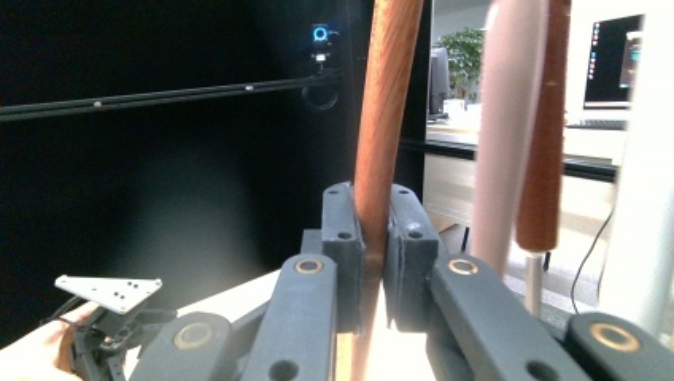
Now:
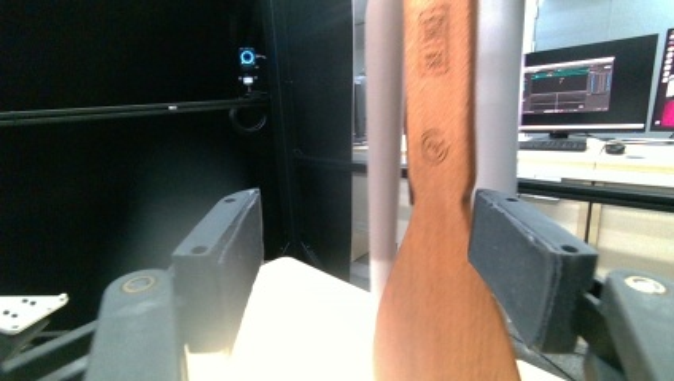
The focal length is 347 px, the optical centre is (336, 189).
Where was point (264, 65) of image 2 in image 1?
[337, 42]
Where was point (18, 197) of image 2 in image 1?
[123, 172]
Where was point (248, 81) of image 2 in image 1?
[321, 59]
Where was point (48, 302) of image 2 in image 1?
[147, 286]
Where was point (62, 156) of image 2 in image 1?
[156, 135]
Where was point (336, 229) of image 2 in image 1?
hidden
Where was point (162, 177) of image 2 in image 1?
[240, 154]
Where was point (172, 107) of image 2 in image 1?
[249, 87]
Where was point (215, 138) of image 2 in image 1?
[288, 117]
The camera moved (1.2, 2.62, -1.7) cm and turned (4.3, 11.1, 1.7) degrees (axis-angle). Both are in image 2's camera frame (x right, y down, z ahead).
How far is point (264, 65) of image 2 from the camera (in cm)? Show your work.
In image 1: (337, 42)
Lens distortion: small
Without the rotation = (337, 42) rotated by (-4.3, -11.1, -1.7) degrees = (266, 70)
Disparity in y = 70 − 65 = 5 px, too small to triangulate
Depth by eye ≈ 158.3 cm
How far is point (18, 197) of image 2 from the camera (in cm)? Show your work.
In image 1: (123, 172)
Lens distortion: small
Without the rotation = (123, 172) rotated by (-4.3, -11.1, -1.7) degrees = (16, 206)
Disparity in y = 206 − 197 = 9 px, too small to triangulate
Depth by eye ≈ 106.4 cm
